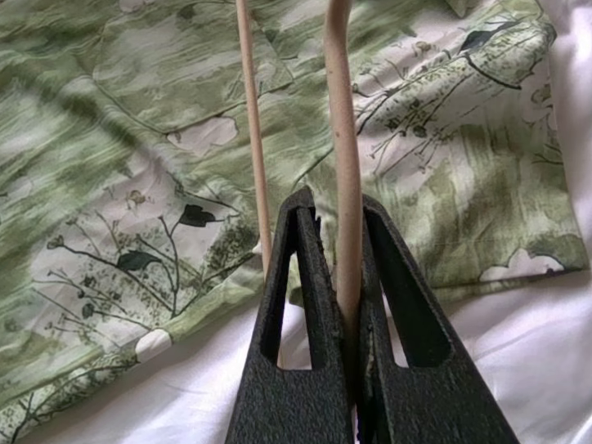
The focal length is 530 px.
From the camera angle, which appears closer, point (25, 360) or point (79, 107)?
point (25, 360)

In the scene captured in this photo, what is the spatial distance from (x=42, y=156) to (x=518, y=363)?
0.312 meters

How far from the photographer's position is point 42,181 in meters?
0.329

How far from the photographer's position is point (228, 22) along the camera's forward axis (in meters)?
0.363

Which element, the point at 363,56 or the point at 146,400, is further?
the point at 363,56

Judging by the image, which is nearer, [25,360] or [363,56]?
[25,360]

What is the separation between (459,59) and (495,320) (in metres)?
0.151

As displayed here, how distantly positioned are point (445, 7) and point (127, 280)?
0.889 ft

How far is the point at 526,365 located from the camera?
28.8 cm

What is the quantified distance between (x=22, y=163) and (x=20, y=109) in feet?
0.133

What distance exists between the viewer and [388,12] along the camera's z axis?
0.354 meters

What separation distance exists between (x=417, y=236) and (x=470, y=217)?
0.113 ft

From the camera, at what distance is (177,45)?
358 mm

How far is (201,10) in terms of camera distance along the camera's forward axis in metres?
0.365

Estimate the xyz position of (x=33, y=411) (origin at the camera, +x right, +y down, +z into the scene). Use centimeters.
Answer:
(-14.2, 10.3, 28.1)

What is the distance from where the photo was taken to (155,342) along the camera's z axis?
0.957ft

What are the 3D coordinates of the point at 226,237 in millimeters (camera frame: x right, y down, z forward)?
(-41, 9, 311)

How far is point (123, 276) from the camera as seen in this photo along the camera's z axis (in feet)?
1.030

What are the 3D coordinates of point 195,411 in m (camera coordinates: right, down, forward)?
(-0.055, 0.104, 0.286)

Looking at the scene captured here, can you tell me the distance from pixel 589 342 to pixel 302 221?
246mm

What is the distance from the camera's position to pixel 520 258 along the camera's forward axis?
0.300 m
